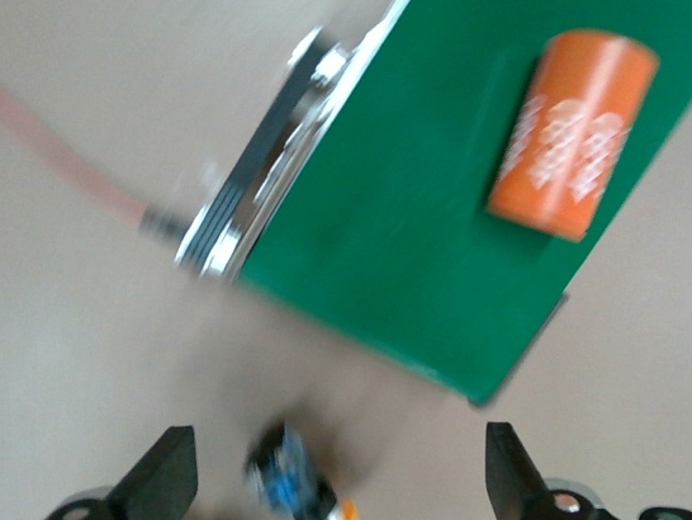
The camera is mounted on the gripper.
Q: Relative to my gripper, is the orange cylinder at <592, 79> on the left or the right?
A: Right
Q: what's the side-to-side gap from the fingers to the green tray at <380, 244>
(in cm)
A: Right by 1.3 cm
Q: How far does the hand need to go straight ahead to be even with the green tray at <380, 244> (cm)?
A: 7.6 cm
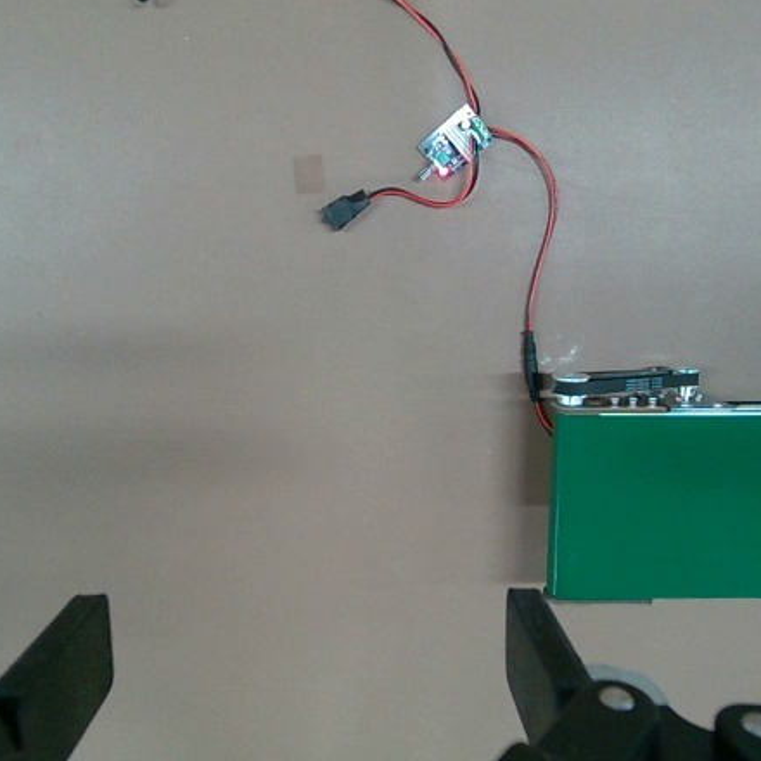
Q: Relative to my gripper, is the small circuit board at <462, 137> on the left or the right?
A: Right
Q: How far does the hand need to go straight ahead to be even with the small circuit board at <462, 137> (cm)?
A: 37.8 cm
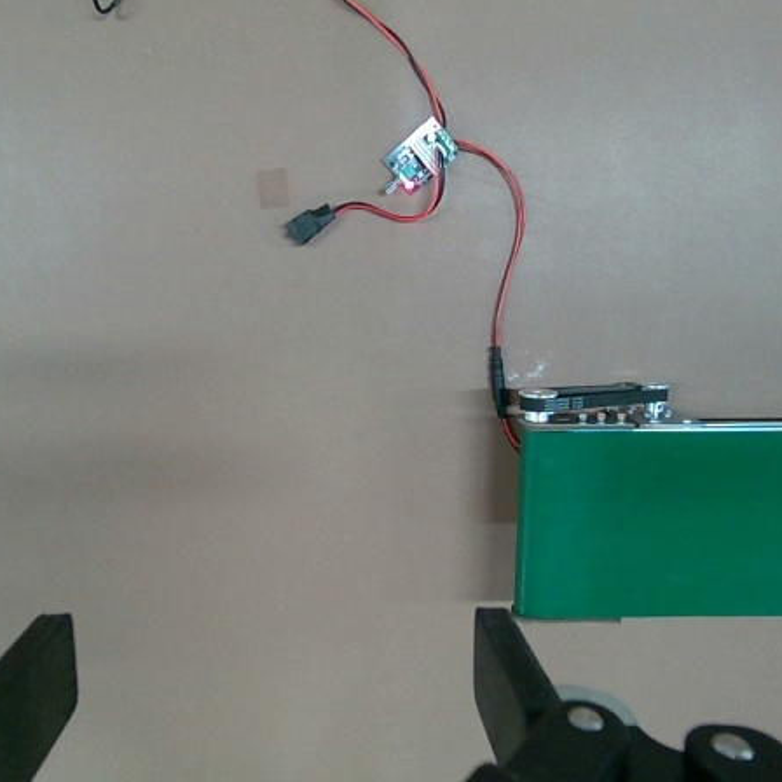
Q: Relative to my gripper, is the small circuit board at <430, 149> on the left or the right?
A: Right
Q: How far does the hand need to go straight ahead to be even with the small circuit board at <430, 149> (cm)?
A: 37.6 cm
